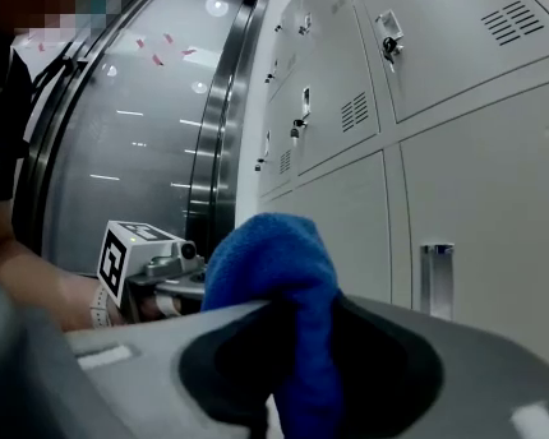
The distance from the camera to the metal-framed door located at <147, 130> comes out to 0.858 metres.
The scene depth at the point at <221, 167> is 0.799 metres.
The camera is separated from the point at <181, 63> by 0.916 metres.
The distance from the metal-framed door located at <147, 130> to the point at <221, 167> is 0.481 metres.
The 3D distance between the point at <245, 301> and the point at <181, 63> comes to 1.374 metres.
Relative to the camera, the point at <180, 220> sits at a depth of 0.862 metres.
The distance from the camera to the point at <387, 200> comes out to 0.243 metres.
